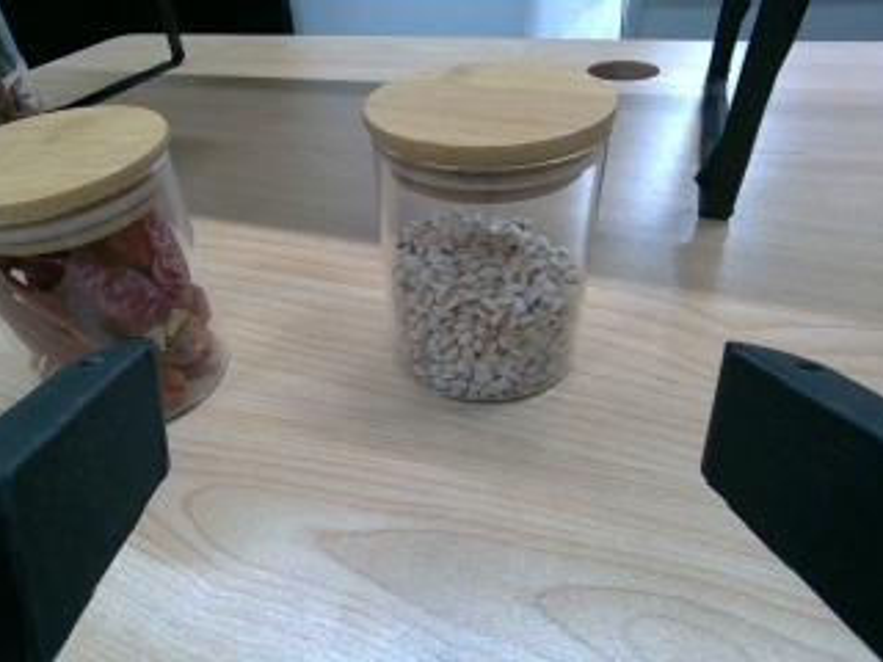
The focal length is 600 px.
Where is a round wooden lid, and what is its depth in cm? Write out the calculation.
Position in the image: (489, 114)
Endpoints: (365, 114), (613, 114)
Size in pixels = 613 - 365 = 248 px
True size ≈ 6.6 cm
Depth = focal length * true size / size in pixels = 600 * 6.6 / 248 = 16.0 cm
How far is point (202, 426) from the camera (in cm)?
20.4
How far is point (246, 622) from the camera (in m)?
0.151
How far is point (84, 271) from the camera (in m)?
0.169
